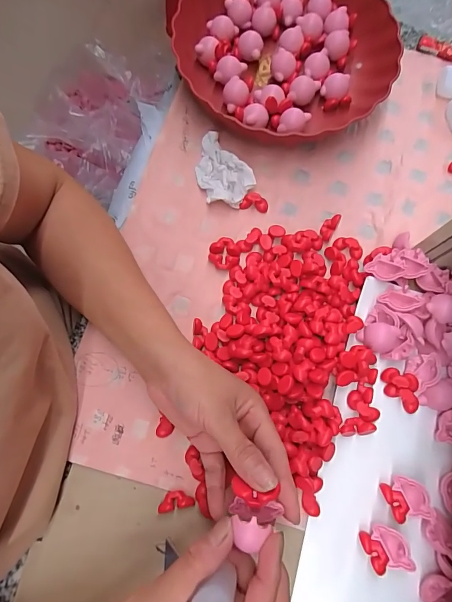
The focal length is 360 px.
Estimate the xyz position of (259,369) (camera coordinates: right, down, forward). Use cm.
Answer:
(3.1, 6.3, 33.2)

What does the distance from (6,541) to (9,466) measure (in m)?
0.080

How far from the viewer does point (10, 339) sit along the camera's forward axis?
23.5 centimetres

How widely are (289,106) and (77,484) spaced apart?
439 mm

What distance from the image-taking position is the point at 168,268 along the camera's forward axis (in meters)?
0.372

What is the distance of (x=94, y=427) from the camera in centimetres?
33.4

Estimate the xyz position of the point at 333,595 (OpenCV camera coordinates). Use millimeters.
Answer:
(92, 251, 307)

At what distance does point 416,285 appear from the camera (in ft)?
1.153

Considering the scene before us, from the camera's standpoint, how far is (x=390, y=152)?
16.15 inches

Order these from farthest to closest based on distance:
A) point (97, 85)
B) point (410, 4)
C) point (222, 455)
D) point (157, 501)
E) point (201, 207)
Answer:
point (97, 85) → point (410, 4) → point (201, 207) → point (157, 501) → point (222, 455)

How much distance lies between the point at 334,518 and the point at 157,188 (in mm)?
364

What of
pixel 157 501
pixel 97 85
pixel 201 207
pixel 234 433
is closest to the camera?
pixel 234 433

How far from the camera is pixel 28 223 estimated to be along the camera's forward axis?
328 mm

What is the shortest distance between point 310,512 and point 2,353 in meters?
0.277

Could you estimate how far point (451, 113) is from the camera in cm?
41.7

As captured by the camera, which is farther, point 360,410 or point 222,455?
point 360,410

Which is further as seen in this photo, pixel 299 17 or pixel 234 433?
pixel 299 17

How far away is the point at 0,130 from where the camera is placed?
0.257 m

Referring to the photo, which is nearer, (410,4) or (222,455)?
(222,455)

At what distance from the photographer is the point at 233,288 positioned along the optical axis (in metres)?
0.357

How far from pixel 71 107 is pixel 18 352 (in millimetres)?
1003

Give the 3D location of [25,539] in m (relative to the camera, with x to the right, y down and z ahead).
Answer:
(-0.161, 0.192, 0.289)

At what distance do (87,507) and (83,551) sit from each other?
0.113 feet
